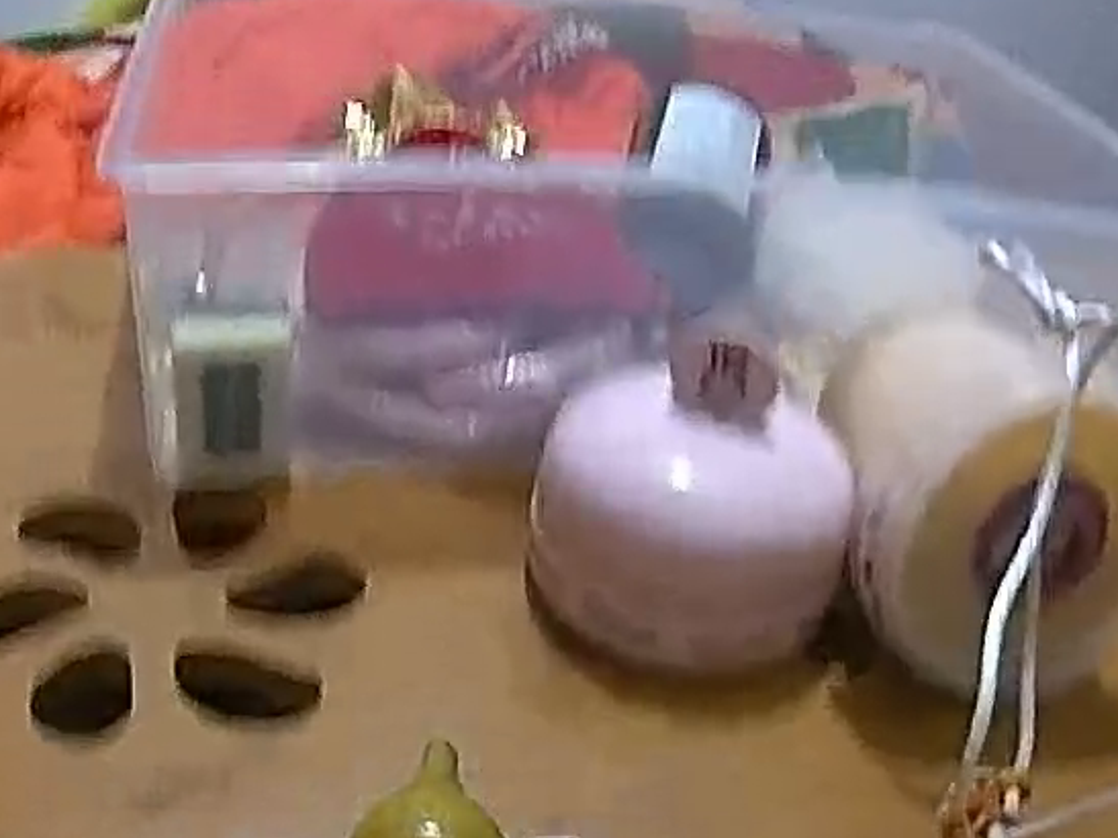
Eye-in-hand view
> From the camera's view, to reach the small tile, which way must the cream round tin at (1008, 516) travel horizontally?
left
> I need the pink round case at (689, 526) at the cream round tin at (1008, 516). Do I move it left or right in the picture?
right
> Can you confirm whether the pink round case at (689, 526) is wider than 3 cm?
yes
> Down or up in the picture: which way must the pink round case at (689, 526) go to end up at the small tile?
up
